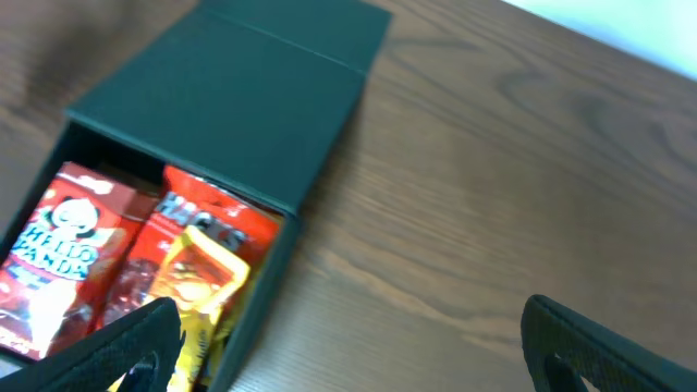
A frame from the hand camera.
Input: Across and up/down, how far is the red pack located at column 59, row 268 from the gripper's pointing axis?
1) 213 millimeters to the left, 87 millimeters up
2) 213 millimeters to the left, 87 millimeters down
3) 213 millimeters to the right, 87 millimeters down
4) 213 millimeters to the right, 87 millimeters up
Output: 2
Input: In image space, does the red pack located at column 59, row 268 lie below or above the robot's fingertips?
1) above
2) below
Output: 1
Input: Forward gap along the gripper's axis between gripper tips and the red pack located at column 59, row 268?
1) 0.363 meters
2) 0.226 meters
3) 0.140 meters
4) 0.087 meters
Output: 3
